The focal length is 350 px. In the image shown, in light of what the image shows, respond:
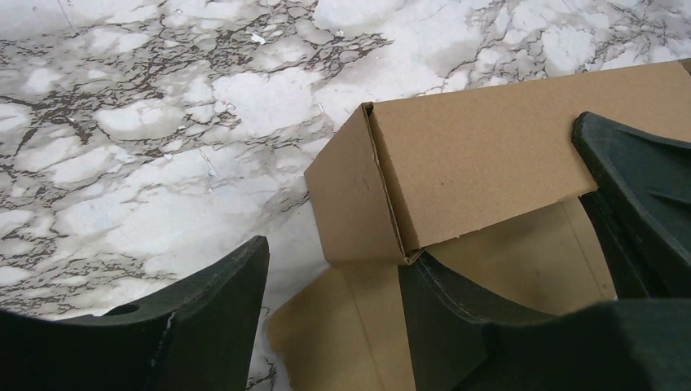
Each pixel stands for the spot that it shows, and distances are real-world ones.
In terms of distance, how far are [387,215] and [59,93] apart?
0.177 meters

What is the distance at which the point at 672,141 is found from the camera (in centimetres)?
13.3

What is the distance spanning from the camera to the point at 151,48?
193mm

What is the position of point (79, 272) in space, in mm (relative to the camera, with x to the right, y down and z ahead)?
(-121, 33, 156)

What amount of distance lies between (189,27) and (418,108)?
0.158 metres

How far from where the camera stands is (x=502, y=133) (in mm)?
129

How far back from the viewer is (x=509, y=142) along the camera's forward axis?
0.129 m

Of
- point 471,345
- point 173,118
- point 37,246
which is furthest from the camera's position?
point 173,118

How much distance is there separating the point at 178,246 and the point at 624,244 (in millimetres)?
192

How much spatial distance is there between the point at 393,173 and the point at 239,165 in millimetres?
108

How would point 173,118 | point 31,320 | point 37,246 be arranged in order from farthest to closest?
point 173,118 → point 37,246 → point 31,320

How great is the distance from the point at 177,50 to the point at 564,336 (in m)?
0.222

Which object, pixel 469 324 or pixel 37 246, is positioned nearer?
pixel 469 324

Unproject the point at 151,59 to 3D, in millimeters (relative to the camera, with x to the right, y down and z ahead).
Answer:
(-108, -77, 192)

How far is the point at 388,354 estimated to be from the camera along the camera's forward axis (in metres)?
0.185

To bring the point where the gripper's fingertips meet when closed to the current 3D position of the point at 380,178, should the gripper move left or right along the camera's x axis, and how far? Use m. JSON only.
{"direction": "right", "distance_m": 0.018}

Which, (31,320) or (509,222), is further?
(509,222)

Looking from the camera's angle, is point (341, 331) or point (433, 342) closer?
point (433, 342)

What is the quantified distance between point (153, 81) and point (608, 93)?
0.725ft

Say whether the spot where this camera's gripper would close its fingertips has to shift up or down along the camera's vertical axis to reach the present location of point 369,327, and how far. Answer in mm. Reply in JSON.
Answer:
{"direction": "down", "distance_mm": 49}

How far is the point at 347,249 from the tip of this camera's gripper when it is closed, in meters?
0.011

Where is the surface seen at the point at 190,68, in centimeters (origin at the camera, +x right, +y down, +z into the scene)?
(-8.9, -7.4, 19.7)

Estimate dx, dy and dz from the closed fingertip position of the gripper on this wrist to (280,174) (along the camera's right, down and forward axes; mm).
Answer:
(-31, -33, 47)

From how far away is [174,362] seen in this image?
67 millimetres

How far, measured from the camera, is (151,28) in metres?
0.196

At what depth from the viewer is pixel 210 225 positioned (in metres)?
0.178

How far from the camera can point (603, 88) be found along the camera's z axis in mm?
151
